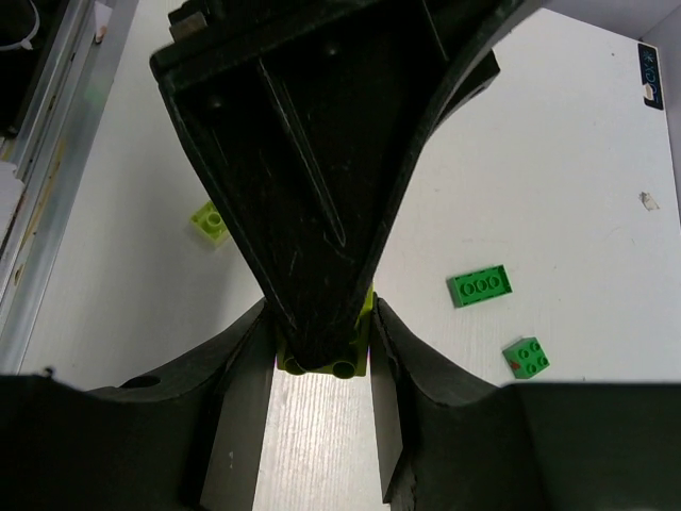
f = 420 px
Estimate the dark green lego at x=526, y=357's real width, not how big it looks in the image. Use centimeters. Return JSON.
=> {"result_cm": 3.6}
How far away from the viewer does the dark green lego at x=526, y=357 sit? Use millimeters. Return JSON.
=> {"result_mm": 419}
